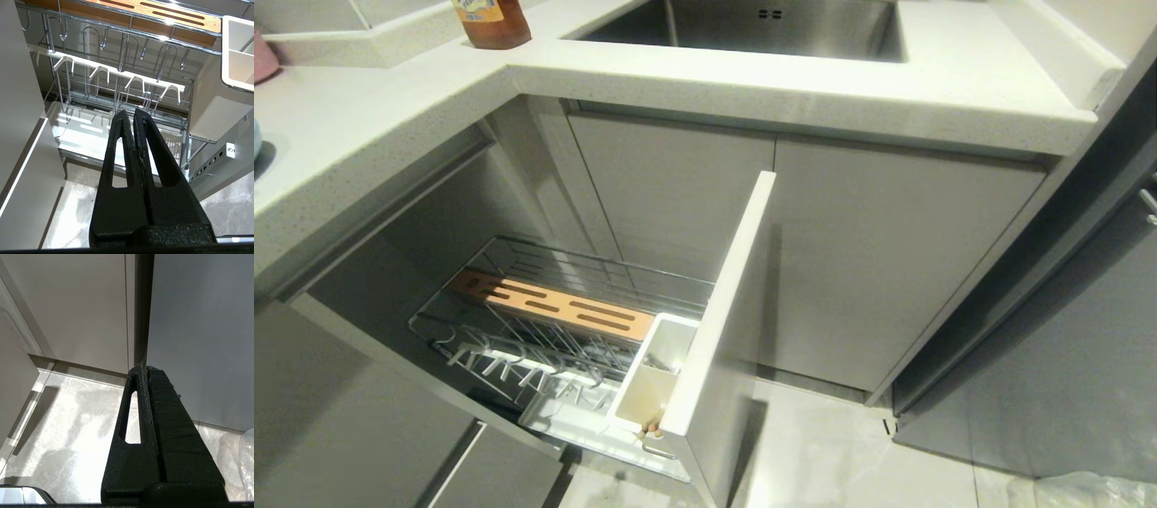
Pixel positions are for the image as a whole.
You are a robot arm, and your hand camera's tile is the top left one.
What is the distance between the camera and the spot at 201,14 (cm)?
Estimated at 40.9 centimetres.

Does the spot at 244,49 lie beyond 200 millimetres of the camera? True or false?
True.

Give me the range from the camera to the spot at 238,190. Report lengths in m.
Its depth is about 0.902 metres.

